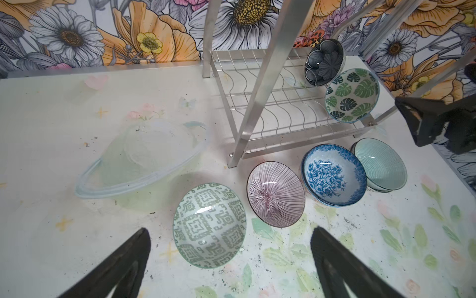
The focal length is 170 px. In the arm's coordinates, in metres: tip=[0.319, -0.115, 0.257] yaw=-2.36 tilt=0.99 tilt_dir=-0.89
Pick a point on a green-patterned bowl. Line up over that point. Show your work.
Green-patterned bowl: pixel (209, 224)
Spot straight below the gripper: (210, 244)
Offset right in the image ~ -0.004 m
Offset up in the image ~ 0.032 m
Image right, in the arm's axes = (cos(yaw), sin(yaw)) = (cos(-2.36), sin(-2.36)) = (-0.710, -0.704)
Image up, in the arm's axes = (-sin(yaw), cos(yaw)) = (0.704, -0.710)
Move = offset right * image right + offset up * image up = -0.004 * (-0.710, -0.704) + 0.032 * (0.704, -0.710) = (0.025, -0.020) m
New position = tip + move = (0.319, -0.115) + (0.025, -0.020) = (0.344, -0.135) m
Length of the move = sqrt(0.025**2 + (-0.020)**2) = 0.032 m
Lined up already (within 0.02 m)? 0.032 >= 0.02, so no
